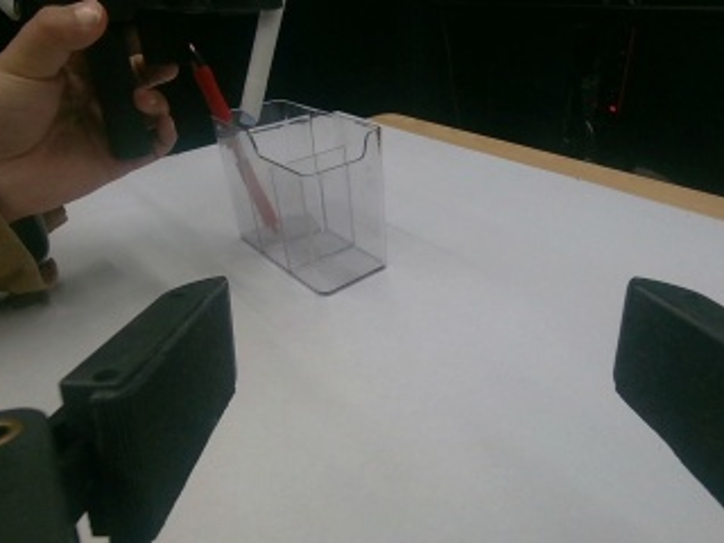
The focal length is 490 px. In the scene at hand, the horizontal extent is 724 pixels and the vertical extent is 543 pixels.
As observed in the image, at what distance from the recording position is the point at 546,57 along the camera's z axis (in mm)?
1553

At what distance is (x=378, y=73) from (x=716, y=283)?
4.467 ft

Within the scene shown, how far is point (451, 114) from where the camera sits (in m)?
1.69

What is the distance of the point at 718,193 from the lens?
1.69 meters

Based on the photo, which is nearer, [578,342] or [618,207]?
[578,342]

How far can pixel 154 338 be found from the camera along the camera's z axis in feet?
0.24

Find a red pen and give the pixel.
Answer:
(236, 136)

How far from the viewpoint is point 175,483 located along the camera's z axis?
0.242 ft

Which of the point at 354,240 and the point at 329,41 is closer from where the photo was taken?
the point at 354,240

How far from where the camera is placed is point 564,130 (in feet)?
5.41

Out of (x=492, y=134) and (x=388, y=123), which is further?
(x=492, y=134)

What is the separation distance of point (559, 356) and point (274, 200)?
20.1 centimetres

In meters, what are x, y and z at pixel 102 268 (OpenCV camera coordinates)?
(-0.201, -0.003, 0.386)

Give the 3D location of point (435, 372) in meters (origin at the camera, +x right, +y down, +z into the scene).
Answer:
(0.040, 0.055, 0.266)

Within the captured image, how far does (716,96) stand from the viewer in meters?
1.63

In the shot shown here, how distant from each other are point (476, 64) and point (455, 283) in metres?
1.48

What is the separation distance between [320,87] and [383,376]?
4.238 ft

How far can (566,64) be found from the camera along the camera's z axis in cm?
154.6
